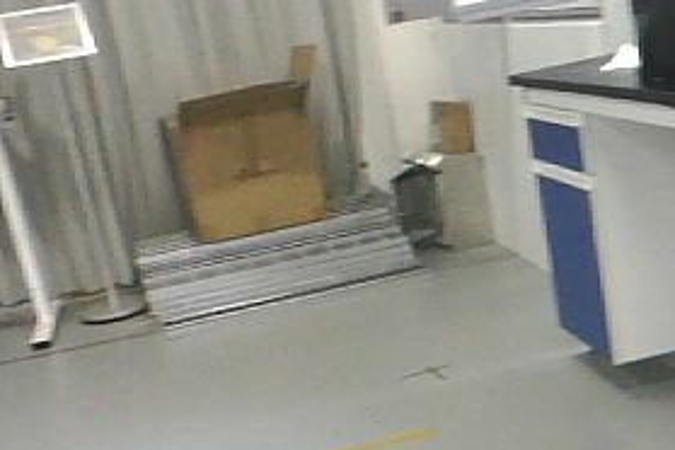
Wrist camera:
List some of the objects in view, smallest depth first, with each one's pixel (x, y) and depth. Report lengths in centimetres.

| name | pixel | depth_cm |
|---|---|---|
| stack of gray panels | [185, 279] | 429.6 |
| cardboard box | [247, 160] | 443.5 |
| cardboard box | [451, 122] | 460.0 |

